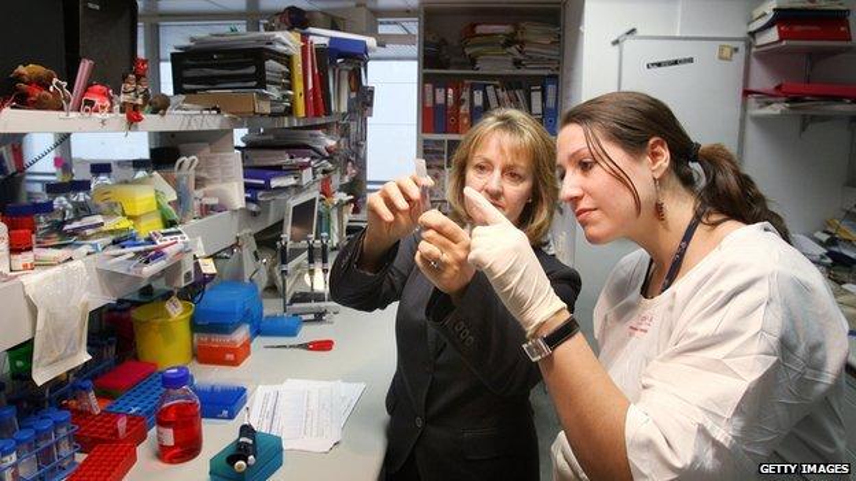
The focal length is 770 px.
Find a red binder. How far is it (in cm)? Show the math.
Pixel: (805, 30)
Edges: (755, 34), (849, 26)
Apparent size = sqrt((849 - 755)^2 + (34 - 26)^2) = 94 px
Real size ≈ 26.9 cm
Distance from the camera = focal length * real size / apparent size = 770 * 26.9 / 94 = 220.4 cm
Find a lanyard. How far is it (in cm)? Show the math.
Pixel: (674, 259)
Edges: (644, 295), (700, 215)
Apparent size = sqrt((700 - 644)^2 + (295 - 215)^2) = 98 px
Real size ≈ 14.1 cm
Distance from the camera = focal length * real size / apparent size = 770 * 14.1 / 98 = 110.8 cm
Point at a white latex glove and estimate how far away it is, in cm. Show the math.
Pixel: (509, 265)
Edges: (464, 188), (543, 322)
Apparent size = sqrt((543 - 464)^2 + (322 - 188)^2) = 156 px
Real size ≈ 21.1 cm
Distance from the camera = focal length * real size / apparent size = 770 * 21.1 / 156 = 104.1 cm
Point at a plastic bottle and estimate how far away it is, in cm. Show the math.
Pixel: (179, 418)
Edges: (177, 366), (179, 462)
Apparent size = sqrt((179 - 177)^2 + (462 - 366)^2) = 96 px
Real size ≈ 15.7 cm
Distance from the camera = focal length * real size / apparent size = 770 * 15.7 / 96 = 125.9 cm
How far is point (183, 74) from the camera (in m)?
1.827
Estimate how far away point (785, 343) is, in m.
0.950
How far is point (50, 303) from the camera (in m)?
1.177
